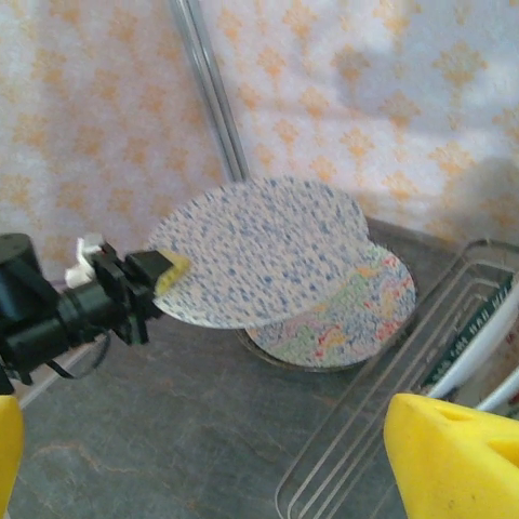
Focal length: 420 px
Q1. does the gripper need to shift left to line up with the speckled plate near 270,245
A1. no

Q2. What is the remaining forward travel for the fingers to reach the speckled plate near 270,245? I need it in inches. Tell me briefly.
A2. 13.9 inches ahead.

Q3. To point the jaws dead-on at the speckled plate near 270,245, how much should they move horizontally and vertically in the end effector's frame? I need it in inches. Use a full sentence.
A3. Move the gripper 2.9 inches to the right and 4.8 inches down.

